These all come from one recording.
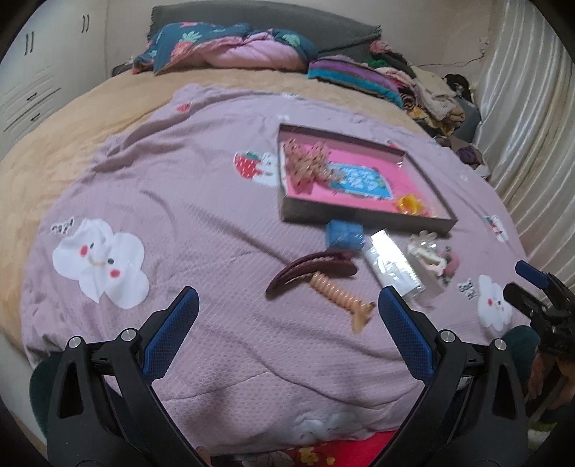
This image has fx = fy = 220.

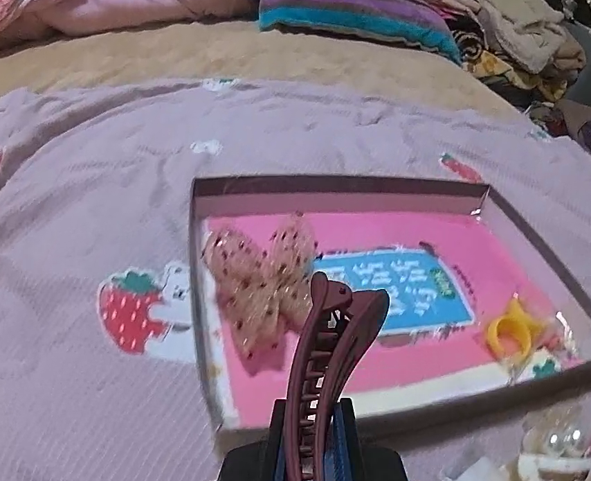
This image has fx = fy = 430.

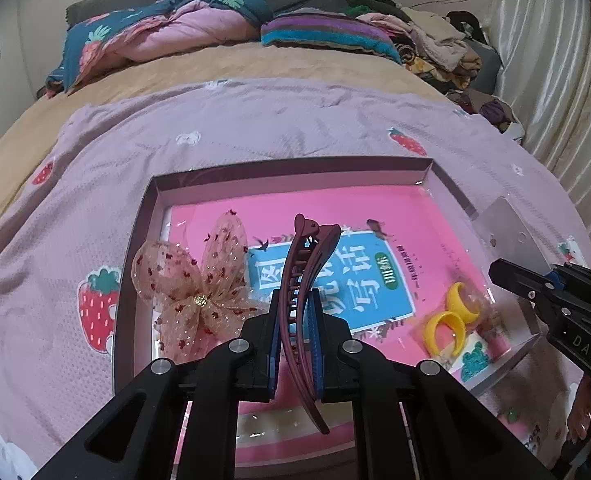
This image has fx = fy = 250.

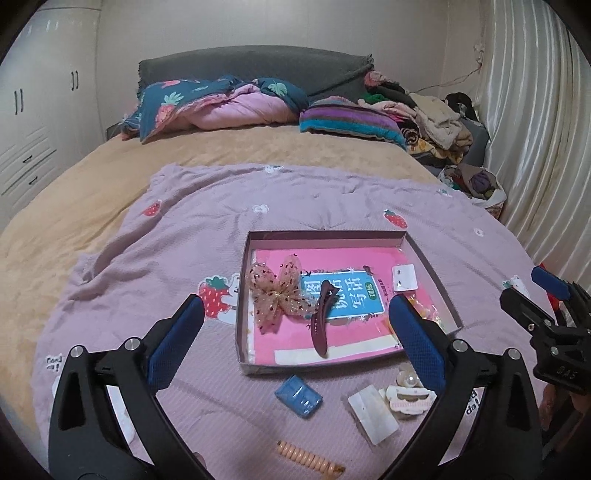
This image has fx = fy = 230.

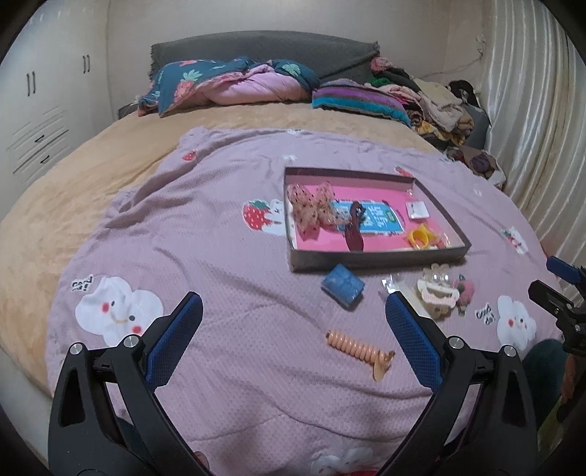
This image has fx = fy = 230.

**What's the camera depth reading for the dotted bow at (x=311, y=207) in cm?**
34.0

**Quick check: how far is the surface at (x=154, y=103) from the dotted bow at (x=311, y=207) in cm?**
135.9

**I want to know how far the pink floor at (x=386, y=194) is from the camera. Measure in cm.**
44.6

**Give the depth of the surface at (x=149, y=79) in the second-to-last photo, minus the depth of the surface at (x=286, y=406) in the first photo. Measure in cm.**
124.3

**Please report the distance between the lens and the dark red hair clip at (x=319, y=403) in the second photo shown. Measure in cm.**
9.7

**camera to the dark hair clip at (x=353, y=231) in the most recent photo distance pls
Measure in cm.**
31.2

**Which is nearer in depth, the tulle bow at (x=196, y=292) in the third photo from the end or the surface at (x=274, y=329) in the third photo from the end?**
surface at (x=274, y=329) in the third photo from the end

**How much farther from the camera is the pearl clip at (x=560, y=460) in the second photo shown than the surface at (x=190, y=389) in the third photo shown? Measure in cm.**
12.8

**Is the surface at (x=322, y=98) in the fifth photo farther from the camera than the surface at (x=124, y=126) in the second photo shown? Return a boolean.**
True

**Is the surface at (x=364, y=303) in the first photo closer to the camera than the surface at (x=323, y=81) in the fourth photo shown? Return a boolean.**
True

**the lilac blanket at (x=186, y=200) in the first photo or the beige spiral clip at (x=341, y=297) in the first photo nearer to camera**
beige spiral clip

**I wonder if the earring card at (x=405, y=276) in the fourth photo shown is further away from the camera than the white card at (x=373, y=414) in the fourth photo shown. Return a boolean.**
True

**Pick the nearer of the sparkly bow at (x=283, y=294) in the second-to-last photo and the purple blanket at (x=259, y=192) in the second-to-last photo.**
sparkly bow

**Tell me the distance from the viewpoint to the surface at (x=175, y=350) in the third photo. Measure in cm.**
12.6

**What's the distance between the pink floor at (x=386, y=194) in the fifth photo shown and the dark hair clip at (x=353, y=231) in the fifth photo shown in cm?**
19.1

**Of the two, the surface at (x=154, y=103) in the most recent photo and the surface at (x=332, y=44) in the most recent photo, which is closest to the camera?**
surface at (x=154, y=103) in the most recent photo

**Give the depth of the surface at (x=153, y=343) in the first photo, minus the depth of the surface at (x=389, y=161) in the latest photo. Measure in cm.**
-52.4

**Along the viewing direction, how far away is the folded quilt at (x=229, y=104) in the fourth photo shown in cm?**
105.6

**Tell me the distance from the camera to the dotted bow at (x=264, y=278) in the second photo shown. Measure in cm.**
27.4

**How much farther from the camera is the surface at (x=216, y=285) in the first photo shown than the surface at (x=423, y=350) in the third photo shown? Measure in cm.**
4.3

